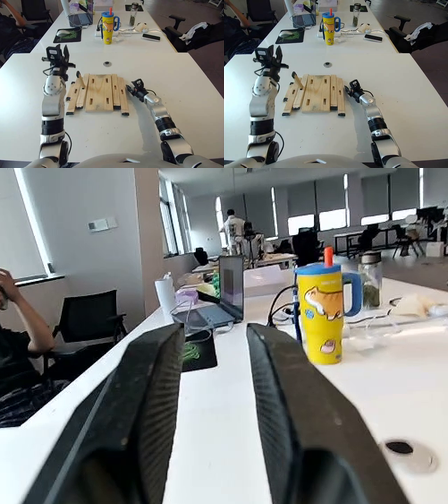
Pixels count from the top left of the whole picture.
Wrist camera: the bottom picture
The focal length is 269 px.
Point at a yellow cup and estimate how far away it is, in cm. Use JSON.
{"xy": [324, 307], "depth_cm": 53.7}
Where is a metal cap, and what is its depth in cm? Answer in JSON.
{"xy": [404, 451], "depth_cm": 32.5}
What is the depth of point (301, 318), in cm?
59.7
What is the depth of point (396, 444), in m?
0.337
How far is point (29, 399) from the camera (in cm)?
96.0
